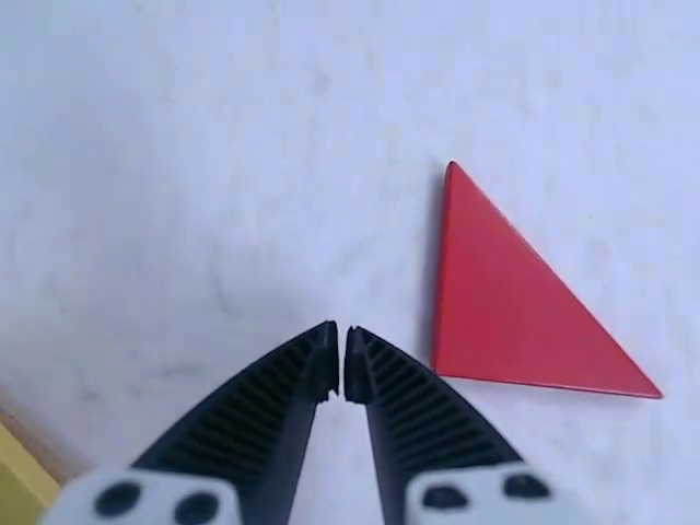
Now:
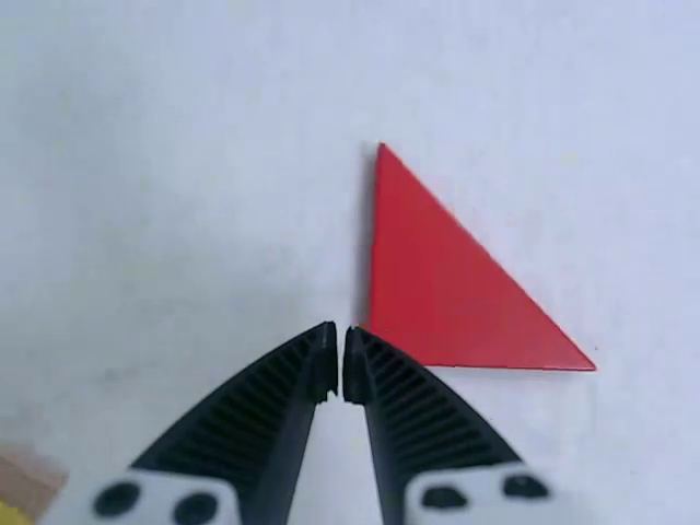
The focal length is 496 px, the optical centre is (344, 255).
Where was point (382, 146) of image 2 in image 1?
[452, 164]
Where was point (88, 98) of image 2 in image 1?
[170, 110]
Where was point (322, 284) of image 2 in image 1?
[388, 298]
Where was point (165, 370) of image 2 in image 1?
[229, 375]
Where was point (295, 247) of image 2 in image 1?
[363, 261]
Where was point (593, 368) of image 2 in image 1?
[659, 395]
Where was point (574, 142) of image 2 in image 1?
[640, 173]
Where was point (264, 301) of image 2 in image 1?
[330, 312]
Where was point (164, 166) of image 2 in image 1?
[239, 177]
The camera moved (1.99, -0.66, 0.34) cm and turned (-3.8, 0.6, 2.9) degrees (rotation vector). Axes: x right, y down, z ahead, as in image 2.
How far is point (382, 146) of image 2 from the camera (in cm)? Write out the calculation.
Match in image 1: (452, 164)
Lens distortion: small
With the camera's turn undone = (452, 164) rotated by (3.8, -0.6, -2.9) degrees = (443, 124)
Disparity in x = 443 − 382 = 61 px
Pixels from centre = 443 − 344 = 99 px
Depth = (focal length × move right − pixels from centre × move ahead) / disparity = (496 × 1.99 − 99 × 0.34) / 61 = (987.04 − 33.66) / 61 = 953.38 / 61 = 15.6 cm
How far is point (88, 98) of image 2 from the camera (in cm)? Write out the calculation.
Match in image 1: (170, 110)
Lens distortion: small
With the camera's turn undone = (170, 110) rotated by (3.8, -0.6, -2.9) degrees = (152, 82)
Disparity in x = 152 − 88 = 64 px
Pixels from centre = 152 − 344 = -192 px
Depth = (focal length × move right − pixels from centre × move ahead) / disparity = (496 × 1.99 − (-192) × 0.34) / 64 = (987.04 − (-65.28)) / 64 = 1052.32 / 64 = 16.4 cm
